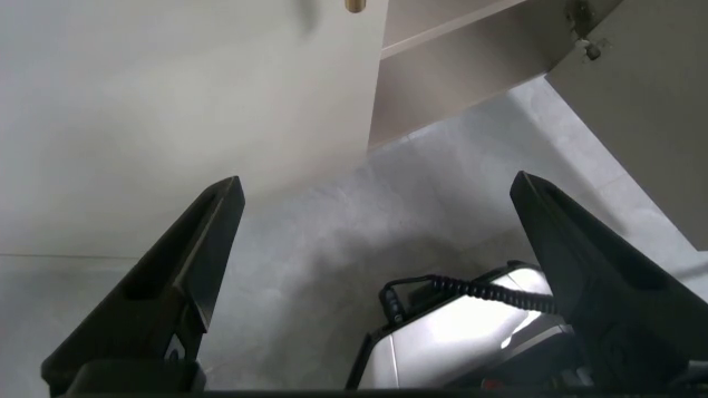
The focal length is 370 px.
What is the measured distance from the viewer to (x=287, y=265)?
0.681 m

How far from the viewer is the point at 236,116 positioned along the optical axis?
0.274 m

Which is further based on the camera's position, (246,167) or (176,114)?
(246,167)

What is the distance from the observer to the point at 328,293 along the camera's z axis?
675mm

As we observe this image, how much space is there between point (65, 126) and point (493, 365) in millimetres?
485

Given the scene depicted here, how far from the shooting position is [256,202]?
1.723ft

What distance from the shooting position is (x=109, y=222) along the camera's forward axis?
1.121 ft

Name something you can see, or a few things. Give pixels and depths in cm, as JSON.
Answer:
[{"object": "floor", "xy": [444, 231], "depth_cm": 70.1}]

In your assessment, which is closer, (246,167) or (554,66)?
(246,167)

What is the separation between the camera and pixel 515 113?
29.50 inches

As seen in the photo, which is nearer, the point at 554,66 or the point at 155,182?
the point at 155,182

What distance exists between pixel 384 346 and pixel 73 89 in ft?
1.338

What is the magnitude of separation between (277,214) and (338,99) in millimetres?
403

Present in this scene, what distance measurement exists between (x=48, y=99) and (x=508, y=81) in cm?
63.7

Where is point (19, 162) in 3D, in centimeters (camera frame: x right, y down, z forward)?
(-19.1, -2.1, 20.6)

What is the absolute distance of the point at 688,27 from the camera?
16.59 inches

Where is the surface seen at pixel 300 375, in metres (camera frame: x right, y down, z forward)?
(-0.096, 0.315, 0.646)

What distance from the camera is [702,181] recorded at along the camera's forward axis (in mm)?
513
